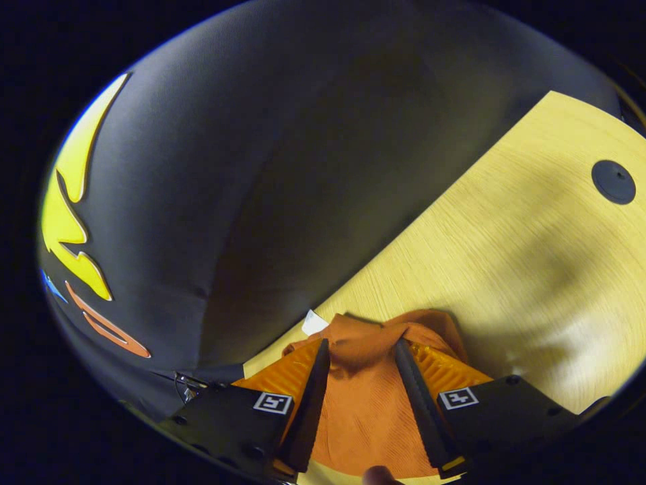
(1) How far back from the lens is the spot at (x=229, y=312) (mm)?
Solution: 291 millimetres.
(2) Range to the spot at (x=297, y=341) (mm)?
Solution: 386 millimetres.
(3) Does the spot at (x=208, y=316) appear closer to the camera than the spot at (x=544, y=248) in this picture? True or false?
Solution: False.
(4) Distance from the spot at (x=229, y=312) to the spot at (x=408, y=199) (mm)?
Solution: 304 millimetres.
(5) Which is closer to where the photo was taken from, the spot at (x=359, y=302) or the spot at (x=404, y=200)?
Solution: The spot at (x=404, y=200).
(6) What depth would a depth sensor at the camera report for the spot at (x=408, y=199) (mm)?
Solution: 226 millimetres.
